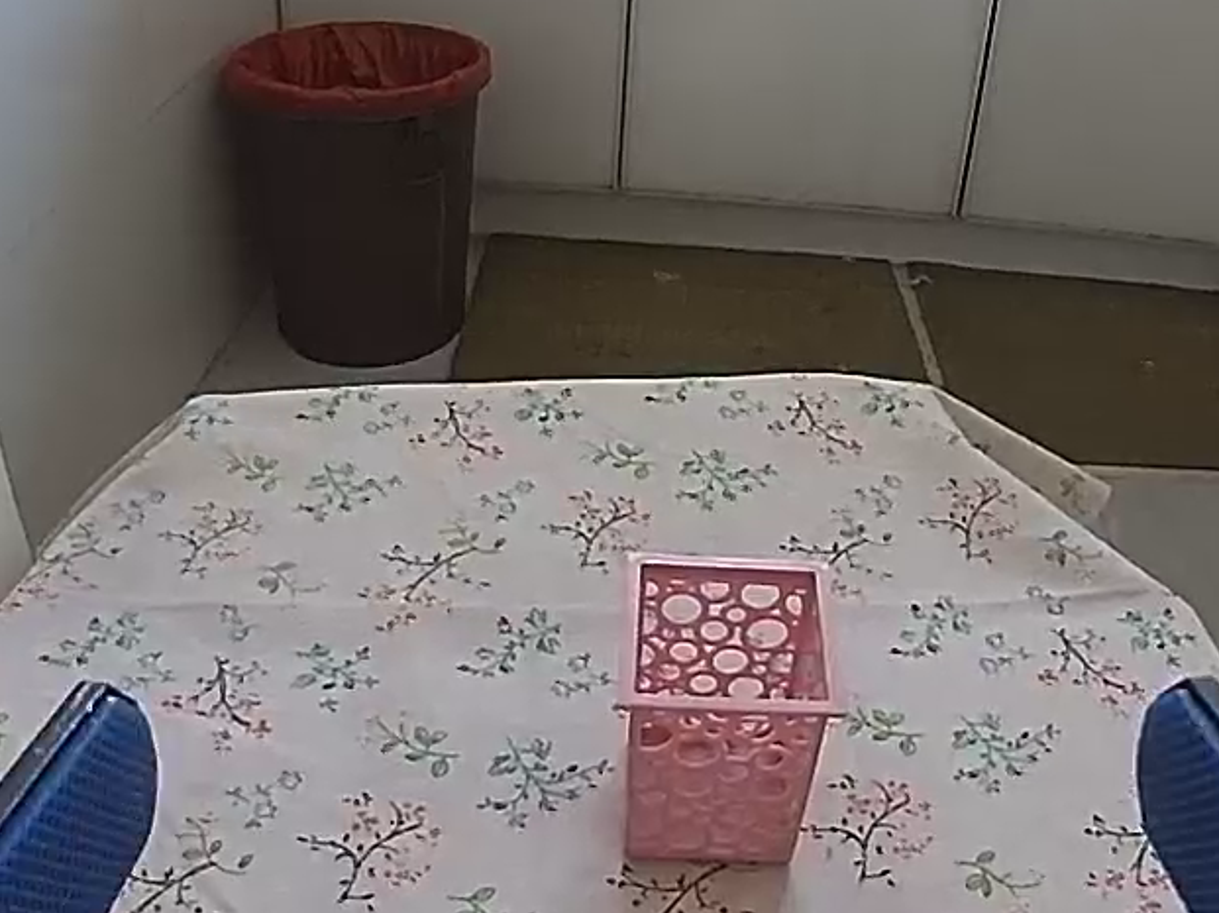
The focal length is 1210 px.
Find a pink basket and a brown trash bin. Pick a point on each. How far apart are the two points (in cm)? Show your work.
Pink basket: pixel (735, 772), depth ≈ 42.4 cm
Brown trash bin: pixel (354, 124), depth ≈ 106.3 cm
Difference across the image ≈ 47.3 cm
Depth difference = 106.3 − 42.4 = 63.9 cm
Straight-line distance = √(difference across the image² + depth difference²) = √(47.3² + 63.9²) = 79.5 cm
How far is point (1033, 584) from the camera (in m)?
0.604
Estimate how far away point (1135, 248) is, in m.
1.438
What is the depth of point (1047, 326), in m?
1.374
